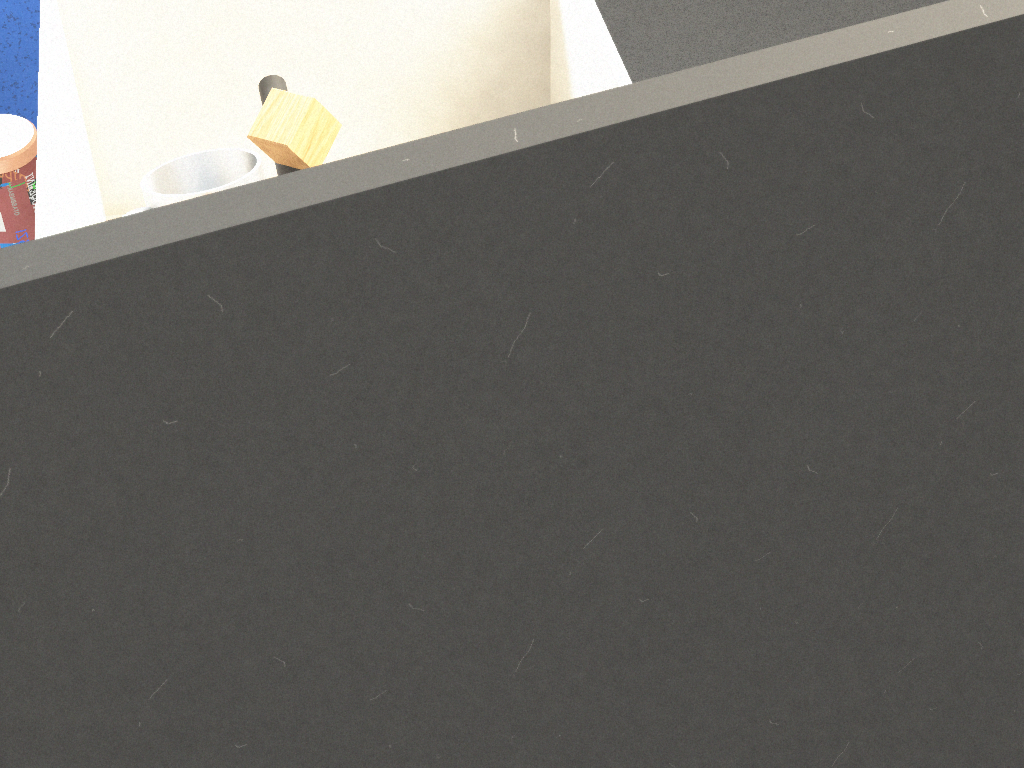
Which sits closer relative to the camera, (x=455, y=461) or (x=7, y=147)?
(x=455, y=461)

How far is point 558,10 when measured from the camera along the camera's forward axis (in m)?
1.316

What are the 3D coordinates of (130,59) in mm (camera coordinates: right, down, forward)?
(-299, -254, 1307)

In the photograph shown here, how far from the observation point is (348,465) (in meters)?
0.621

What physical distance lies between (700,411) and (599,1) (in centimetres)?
259.7

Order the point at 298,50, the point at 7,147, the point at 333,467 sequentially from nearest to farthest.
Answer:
the point at 333,467 → the point at 7,147 → the point at 298,50

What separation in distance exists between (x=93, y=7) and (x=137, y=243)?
810 millimetres

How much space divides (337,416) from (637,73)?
2469mm

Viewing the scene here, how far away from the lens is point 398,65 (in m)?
1.357

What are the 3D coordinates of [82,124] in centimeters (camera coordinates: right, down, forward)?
(-34.0, -20.5, 131.9)

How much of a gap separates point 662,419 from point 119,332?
0.237 metres

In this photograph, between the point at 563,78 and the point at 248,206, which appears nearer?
the point at 248,206

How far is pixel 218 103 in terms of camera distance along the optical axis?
1.348 m

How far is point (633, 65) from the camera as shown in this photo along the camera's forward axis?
300.8 centimetres

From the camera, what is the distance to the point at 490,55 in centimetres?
136.8

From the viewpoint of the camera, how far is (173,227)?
531mm

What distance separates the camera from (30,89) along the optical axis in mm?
1657

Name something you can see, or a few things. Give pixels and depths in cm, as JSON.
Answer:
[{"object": "cube", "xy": [294, 129], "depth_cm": 117.7}]
